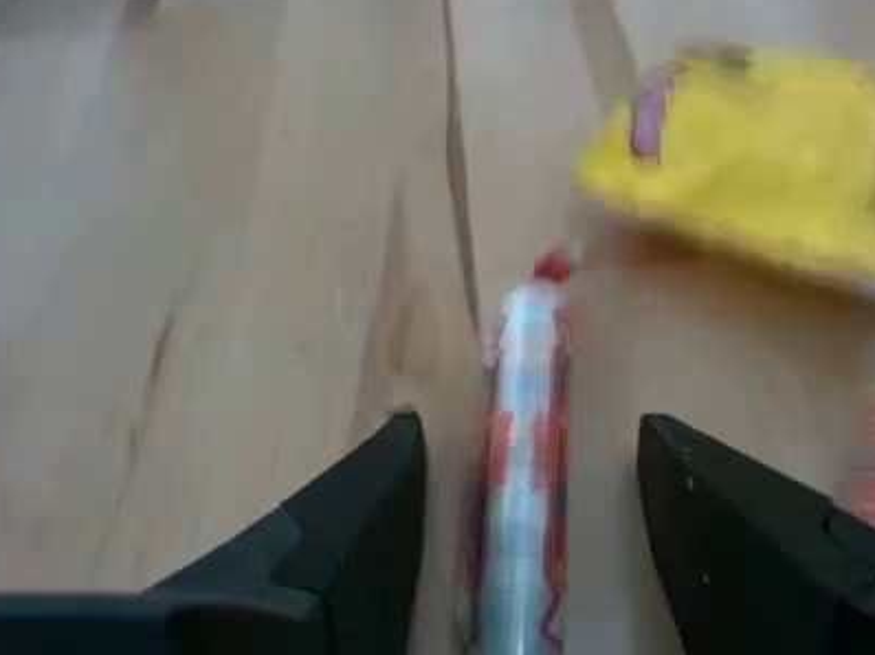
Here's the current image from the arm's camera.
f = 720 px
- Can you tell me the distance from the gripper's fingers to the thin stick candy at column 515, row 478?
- From the fingertips, the distance to the thin stick candy at column 515, row 478 comes to 13mm.
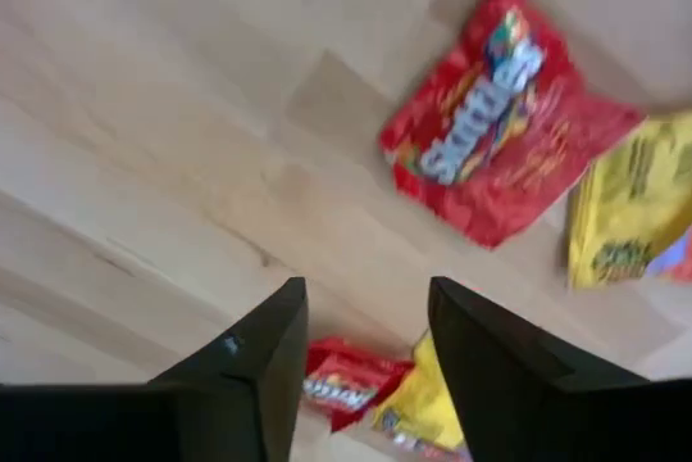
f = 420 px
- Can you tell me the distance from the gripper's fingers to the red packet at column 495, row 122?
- From the fingertips, the distance to the red packet at column 495, row 122 comes to 82mm.
